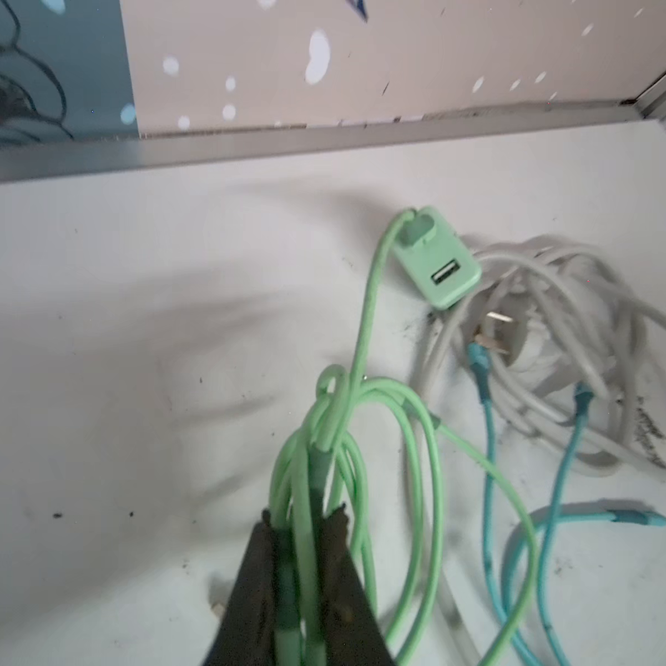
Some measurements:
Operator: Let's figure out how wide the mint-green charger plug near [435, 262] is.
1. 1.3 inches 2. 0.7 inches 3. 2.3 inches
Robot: 1.
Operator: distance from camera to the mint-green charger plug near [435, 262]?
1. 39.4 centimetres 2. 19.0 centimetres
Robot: 2.
